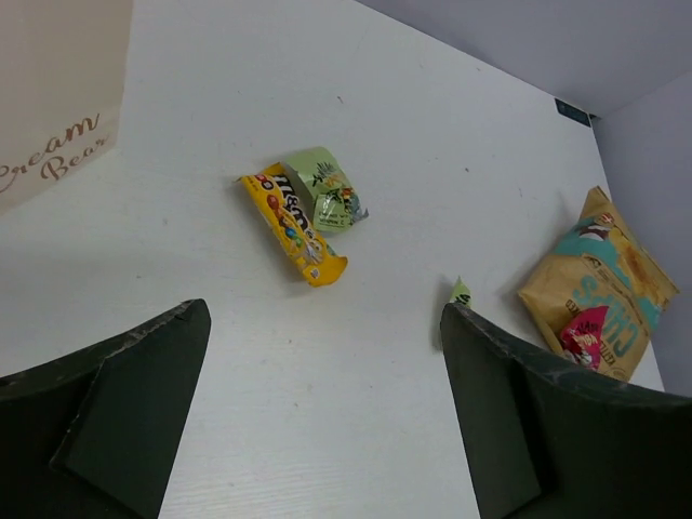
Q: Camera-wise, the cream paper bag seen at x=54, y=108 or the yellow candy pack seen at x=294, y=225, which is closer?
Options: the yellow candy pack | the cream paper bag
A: the cream paper bag
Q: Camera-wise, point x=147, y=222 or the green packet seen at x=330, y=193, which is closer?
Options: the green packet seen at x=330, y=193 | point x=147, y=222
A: point x=147, y=222
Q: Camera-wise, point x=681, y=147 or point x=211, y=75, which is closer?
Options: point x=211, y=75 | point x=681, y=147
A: point x=211, y=75
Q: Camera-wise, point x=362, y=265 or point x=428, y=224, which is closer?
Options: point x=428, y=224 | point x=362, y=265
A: point x=362, y=265
